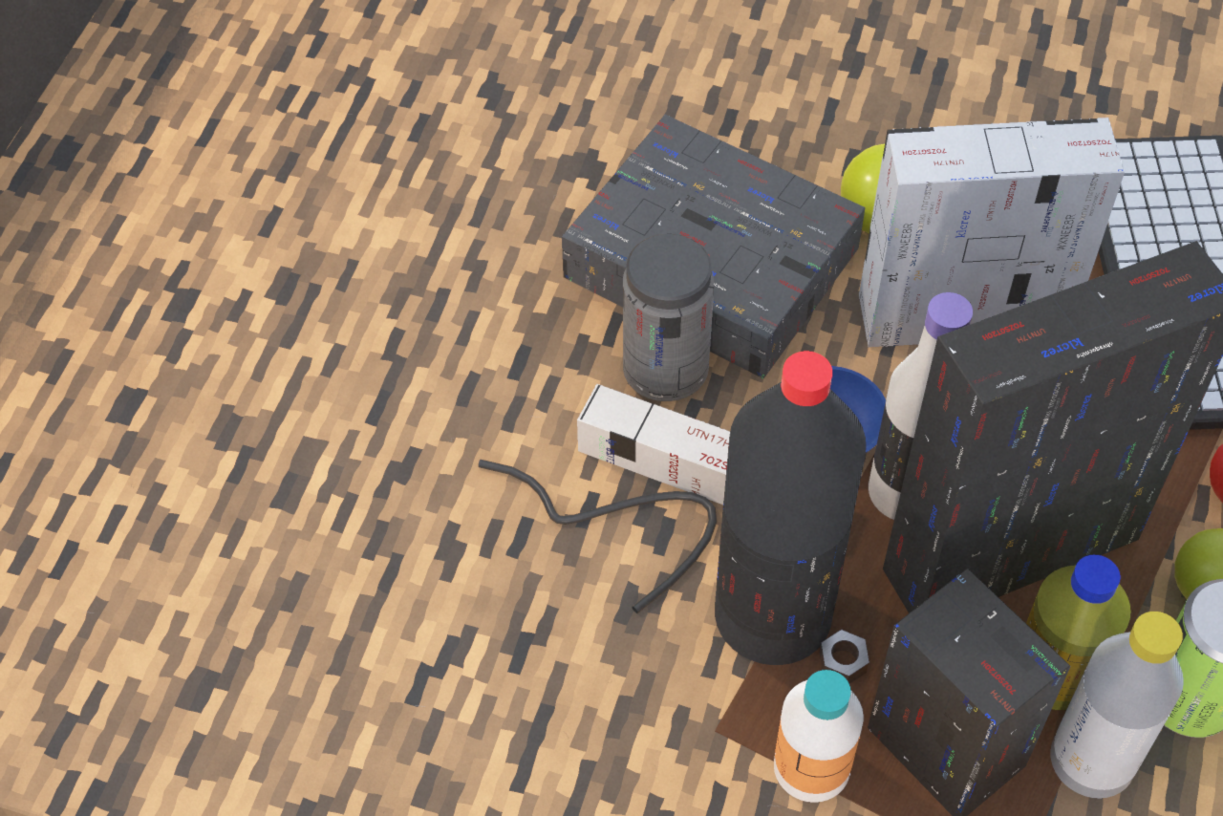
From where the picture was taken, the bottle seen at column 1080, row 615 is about 1.25 meters away.
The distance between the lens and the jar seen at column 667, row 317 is 1.39 meters.
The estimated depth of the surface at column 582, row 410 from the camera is 1.43 meters.
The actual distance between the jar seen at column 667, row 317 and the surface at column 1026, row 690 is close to 0.40 meters.
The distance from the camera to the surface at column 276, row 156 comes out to 1.64 meters.
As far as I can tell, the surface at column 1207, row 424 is 1.47 meters from the camera.
